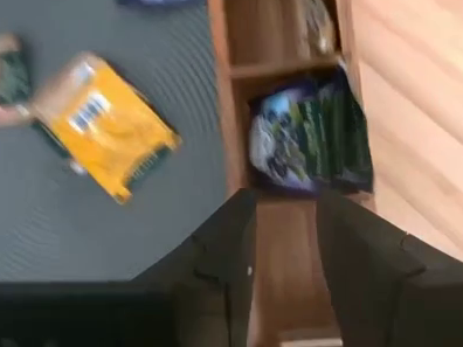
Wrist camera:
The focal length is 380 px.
In the camera view, does sliding the dark blue-green packet at column 310, row 140 away from the yellow packet at column 104, row 125 mean moving it right or left?
a) right
b) left
a
For someone standing in front of the camera and facing it, is the yellow packet at column 104, row 125 to their left or right?
a) left
b) right
b
With pixel rows counted downward from the top edge, which has the larger row number, the yellow packet at column 104, row 125 or the paler packet at column 316, row 14?
a) the paler packet
b) the yellow packet
b
